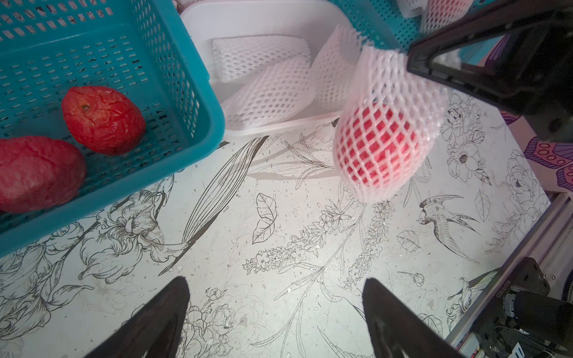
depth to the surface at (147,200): 10 inches
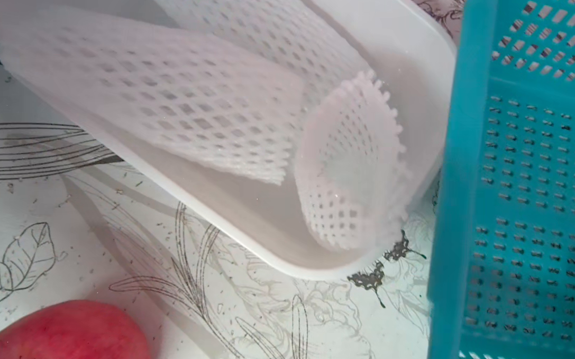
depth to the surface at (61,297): 10 inches
